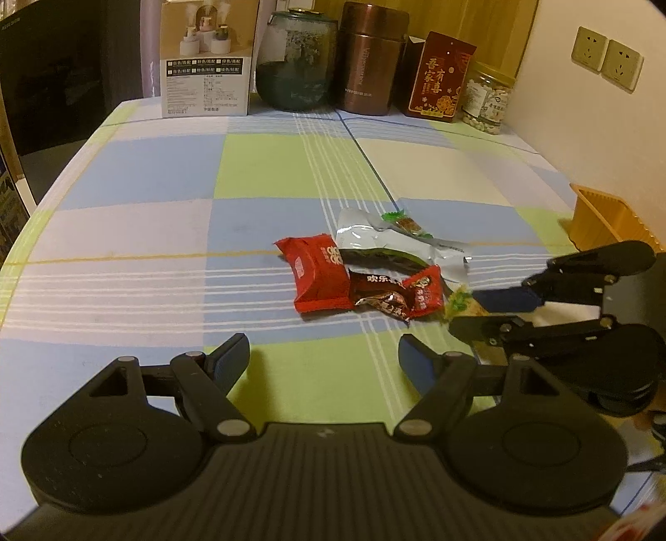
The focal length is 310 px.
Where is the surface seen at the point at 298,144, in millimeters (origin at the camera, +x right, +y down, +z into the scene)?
(-32, -147, 368)

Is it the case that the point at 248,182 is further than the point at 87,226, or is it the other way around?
the point at 248,182

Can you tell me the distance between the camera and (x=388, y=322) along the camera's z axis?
0.205 metres

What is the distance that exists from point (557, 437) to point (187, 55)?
0.486m

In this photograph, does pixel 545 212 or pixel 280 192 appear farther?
pixel 545 212

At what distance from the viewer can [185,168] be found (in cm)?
29.8

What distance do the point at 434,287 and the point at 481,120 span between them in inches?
19.98

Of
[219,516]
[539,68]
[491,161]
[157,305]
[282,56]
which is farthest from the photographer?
[539,68]

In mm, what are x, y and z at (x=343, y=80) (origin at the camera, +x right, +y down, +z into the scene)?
(31, -300, 451)

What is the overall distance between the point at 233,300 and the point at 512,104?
78.4cm

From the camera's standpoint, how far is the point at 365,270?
9.18 inches

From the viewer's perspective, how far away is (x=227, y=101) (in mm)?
390

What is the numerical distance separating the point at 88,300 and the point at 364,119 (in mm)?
454

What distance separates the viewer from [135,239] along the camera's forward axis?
0.219 meters

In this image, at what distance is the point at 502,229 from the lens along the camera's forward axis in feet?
1.006

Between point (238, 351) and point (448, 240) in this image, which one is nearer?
point (238, 351)

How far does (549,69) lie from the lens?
0.453 metres

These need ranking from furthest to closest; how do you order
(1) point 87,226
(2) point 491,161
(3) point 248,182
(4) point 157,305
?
1. (2) point 491,161
2. (3) point 248,182
3. (1) point 87,226
4. (4) point 157,305

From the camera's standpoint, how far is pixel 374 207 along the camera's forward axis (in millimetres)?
298

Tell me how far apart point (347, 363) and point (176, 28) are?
440 mm

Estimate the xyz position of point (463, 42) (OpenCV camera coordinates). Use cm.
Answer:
(24.3, -38.4, 40.1)

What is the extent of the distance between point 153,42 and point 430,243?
4.520ft

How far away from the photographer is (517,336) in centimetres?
14.8
